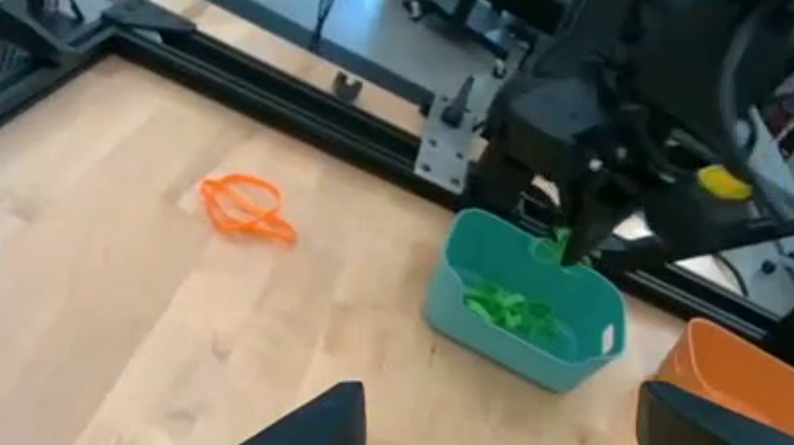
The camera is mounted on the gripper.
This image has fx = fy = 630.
Moving forward 0.2 metres along where it's aimed, does the hand stay short of the teal basket seen at (494, 254)? Write 1 for yes and 0 for no.
=> 1
